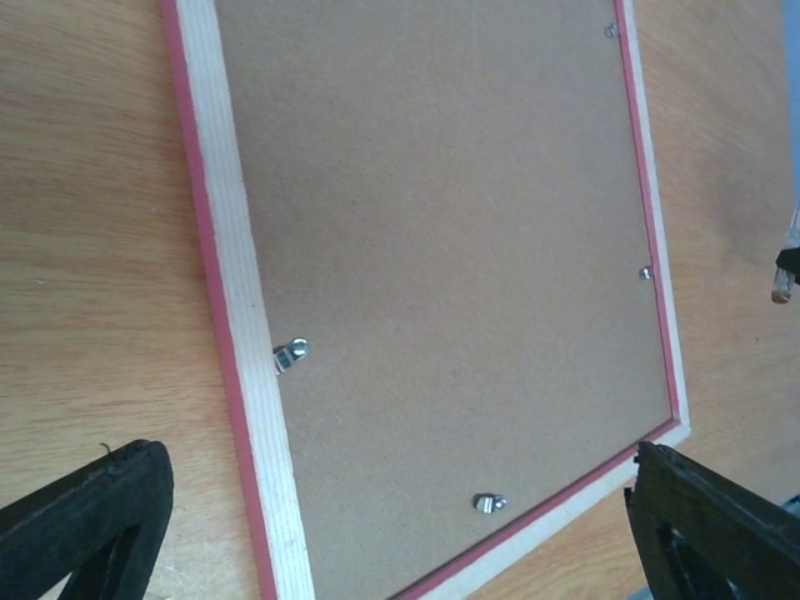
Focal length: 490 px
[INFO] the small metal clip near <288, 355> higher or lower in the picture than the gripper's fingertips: higher
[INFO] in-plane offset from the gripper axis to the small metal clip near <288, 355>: left: 0.05 m; down: 0.04 m
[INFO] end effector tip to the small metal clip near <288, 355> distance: 0.12 m
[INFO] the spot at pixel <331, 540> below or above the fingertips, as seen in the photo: below
